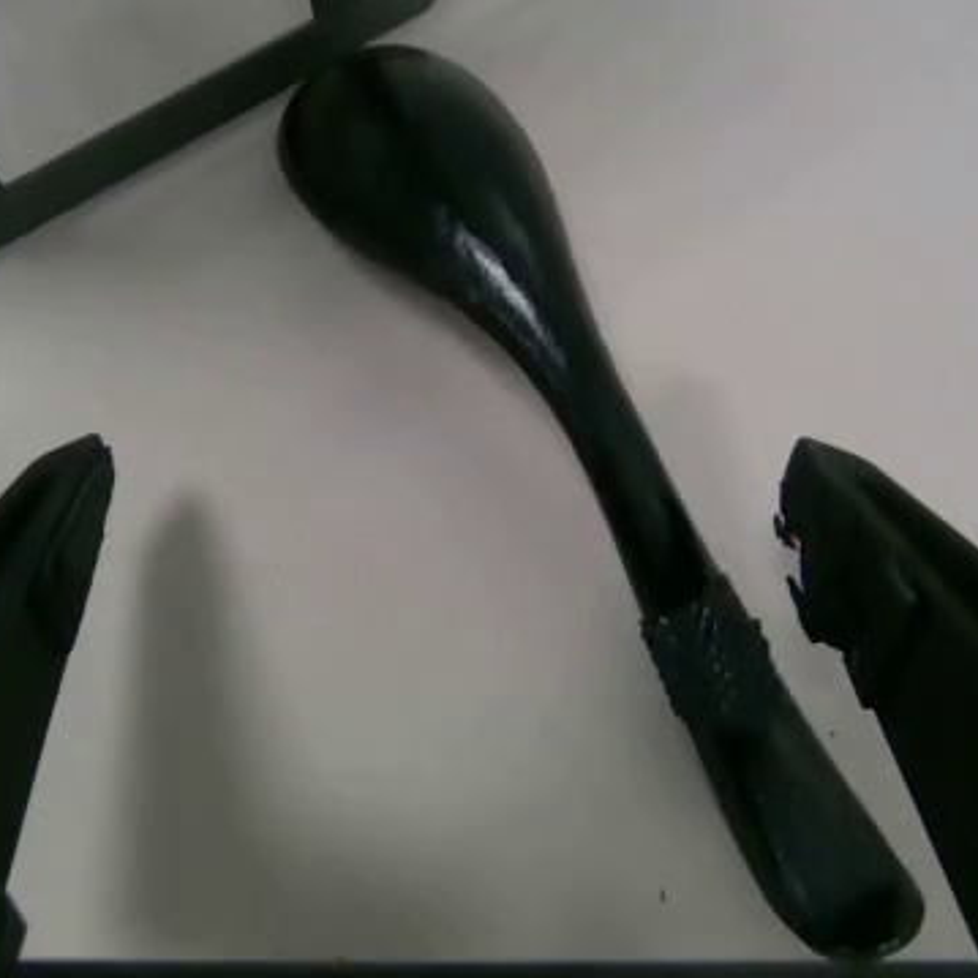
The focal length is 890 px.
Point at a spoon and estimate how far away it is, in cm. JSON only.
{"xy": [453, 200], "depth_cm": 14.0}
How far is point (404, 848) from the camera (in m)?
0.13
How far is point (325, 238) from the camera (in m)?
0.17
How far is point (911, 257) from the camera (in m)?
0.17
